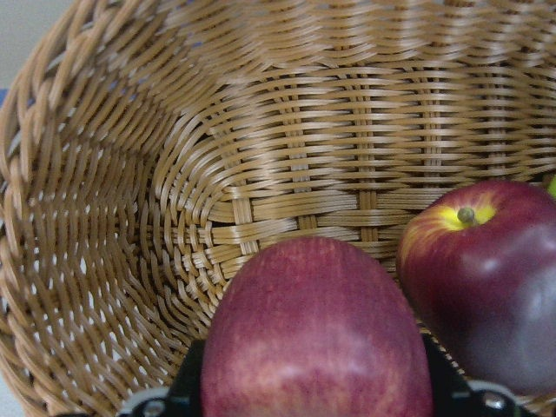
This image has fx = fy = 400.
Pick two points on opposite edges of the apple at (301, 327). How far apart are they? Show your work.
Real size ≈ 6.9 cm
Opposite edges: (210, 327), (417, 327)
Size in the image = 417 - 210 = 207 px
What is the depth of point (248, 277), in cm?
14.4
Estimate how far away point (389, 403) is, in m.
0.112
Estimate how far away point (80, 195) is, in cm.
15.9
